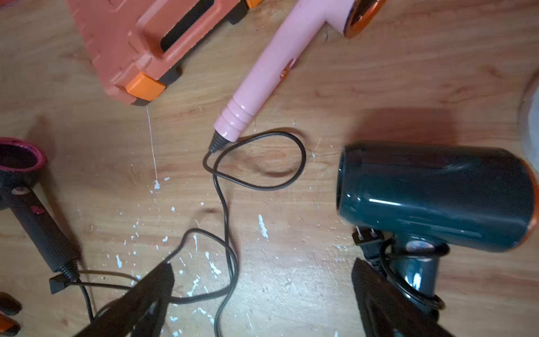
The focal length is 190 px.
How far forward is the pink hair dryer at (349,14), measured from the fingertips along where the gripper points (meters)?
Approx. 0.112 m.
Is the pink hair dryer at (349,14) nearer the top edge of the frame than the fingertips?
Yes.
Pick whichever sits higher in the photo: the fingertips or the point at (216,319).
The fingertips.
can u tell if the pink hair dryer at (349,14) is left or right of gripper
Right!
